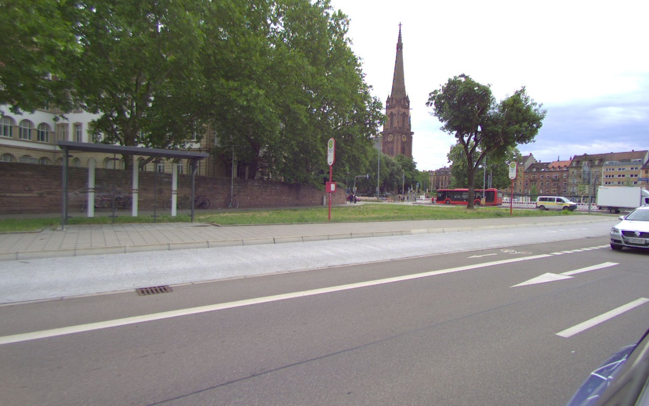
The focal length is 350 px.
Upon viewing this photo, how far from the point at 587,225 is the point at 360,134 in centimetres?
2192

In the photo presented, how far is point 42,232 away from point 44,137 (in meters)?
51.4

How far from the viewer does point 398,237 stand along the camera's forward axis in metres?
13.0

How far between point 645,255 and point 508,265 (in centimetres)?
505

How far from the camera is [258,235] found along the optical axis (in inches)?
426

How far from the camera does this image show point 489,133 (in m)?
29.1

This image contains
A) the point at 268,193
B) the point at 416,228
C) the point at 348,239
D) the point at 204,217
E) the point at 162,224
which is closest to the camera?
the point at 348,239

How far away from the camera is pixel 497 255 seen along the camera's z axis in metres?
9.91

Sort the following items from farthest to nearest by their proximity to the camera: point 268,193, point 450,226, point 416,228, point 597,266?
point 268,193 > point 450,226 > point 416,228 > point 597,266

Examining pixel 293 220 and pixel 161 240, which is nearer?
pixel 161 240

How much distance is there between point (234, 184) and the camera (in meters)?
27.4

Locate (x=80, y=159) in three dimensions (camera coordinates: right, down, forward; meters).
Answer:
(-33.55, -5.75, 47.97)

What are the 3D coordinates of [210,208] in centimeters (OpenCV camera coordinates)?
(-823, 37, 2526)

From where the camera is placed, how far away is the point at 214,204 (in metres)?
25.6

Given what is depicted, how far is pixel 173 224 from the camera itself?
12.6m

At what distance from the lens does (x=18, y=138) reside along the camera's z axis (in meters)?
48.6

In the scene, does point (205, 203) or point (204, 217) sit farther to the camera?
point (205, 203)

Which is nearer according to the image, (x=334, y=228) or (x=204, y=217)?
(x=334, y=228)

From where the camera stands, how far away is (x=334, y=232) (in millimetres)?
12281

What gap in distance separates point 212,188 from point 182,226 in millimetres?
13756

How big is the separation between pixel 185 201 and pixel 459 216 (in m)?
17.1

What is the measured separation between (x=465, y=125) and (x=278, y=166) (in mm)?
16359

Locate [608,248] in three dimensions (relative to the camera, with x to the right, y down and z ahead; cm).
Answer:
(929, 144, 1175)
